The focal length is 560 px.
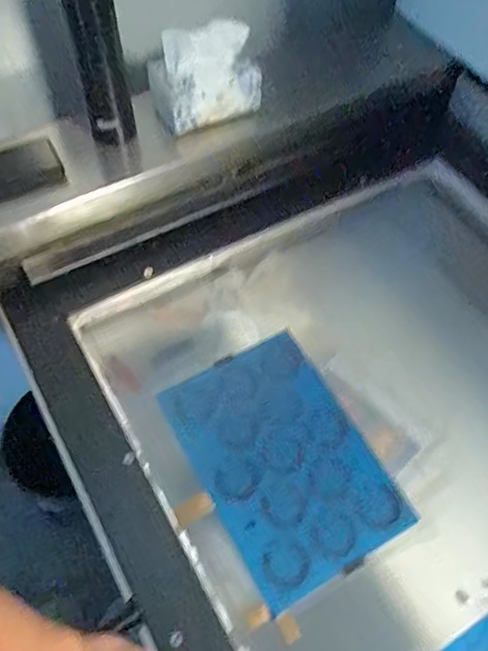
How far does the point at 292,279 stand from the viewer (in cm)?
102.6

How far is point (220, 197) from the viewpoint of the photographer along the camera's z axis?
89.3 centimetres

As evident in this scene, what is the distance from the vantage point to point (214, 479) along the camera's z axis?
0.680 metres

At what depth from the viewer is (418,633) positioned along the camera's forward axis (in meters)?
0.604

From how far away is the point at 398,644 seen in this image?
589mm

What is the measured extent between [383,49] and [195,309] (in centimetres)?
56.4

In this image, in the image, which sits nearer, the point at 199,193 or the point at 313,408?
the point at 313,408

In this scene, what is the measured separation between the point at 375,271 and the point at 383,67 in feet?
1.157

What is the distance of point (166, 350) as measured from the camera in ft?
3.209

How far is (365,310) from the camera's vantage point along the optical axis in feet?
3.333

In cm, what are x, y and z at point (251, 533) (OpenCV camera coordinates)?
(0.9, 24.3, 64.2)

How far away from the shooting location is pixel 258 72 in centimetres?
87.5

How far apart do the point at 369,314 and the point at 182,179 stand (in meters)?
0.420

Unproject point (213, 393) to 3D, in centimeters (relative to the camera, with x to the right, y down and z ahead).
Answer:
(-4.0, 9.0, 73.2)

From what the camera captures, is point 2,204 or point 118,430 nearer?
point 118,430

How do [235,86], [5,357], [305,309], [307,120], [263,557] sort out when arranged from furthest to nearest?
[5,357] → [305,309] → [307,120] → [235,86] → [263,557]

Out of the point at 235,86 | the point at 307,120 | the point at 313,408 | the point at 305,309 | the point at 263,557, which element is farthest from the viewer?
the point at 305,309

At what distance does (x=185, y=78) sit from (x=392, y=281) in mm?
489

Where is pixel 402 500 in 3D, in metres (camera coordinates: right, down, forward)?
(0.186, 0.205, 0.644)

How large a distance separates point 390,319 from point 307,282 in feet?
0.546

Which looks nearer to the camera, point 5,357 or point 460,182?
point 460,182

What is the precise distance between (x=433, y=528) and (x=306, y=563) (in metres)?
0.296

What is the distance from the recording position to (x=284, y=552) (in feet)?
2.060
